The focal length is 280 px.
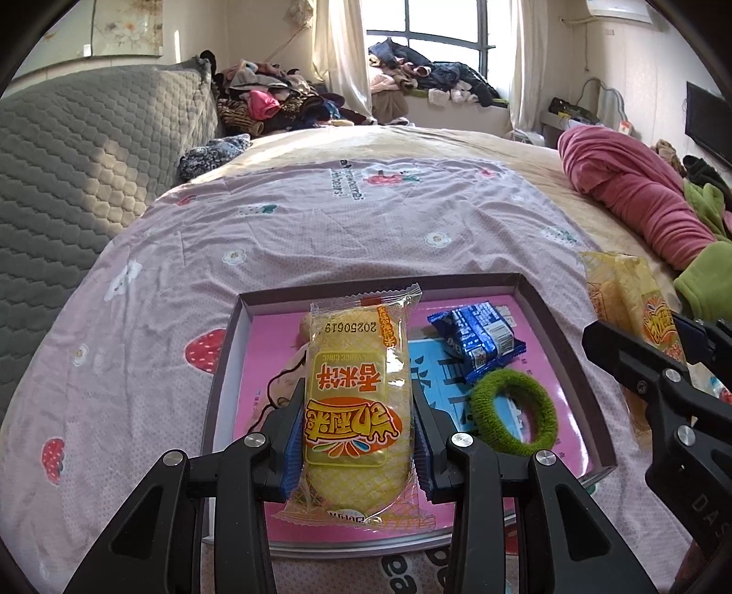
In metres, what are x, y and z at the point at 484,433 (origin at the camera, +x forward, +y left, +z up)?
(0.177, -0.089, -0.087)

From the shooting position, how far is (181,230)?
42.6cm

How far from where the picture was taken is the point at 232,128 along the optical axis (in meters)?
1.15

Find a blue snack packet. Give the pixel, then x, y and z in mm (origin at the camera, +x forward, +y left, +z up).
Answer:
(476, 342), at (222, -96, -24)

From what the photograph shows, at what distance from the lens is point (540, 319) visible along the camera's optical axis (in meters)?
0.25

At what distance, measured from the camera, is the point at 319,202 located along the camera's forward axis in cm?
45.8

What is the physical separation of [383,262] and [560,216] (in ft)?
1.36

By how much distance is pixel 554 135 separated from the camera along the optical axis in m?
1.89

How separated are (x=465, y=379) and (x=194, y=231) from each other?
1.536 ft

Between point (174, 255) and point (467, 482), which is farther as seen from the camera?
point (174, 255)

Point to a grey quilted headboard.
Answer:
(69,174)

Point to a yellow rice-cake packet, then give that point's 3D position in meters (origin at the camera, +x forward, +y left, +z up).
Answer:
(357, 347), at (0.106, 0.002, -0.013)

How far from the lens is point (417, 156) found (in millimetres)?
721

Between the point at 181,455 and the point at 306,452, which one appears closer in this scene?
the point at 181,455

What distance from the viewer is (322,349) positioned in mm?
107

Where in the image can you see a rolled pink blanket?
[631,201]

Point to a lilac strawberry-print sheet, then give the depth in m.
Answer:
[320, 220], 0.403 m

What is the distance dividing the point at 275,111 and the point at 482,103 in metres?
1.96

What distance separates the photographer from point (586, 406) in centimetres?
17.5

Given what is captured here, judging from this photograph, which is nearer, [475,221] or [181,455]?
[181,455]

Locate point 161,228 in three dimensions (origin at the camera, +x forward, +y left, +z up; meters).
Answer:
(0.439, 0.396, 0.169)

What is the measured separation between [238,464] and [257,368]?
0.601 ft

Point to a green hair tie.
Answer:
(514, 414)
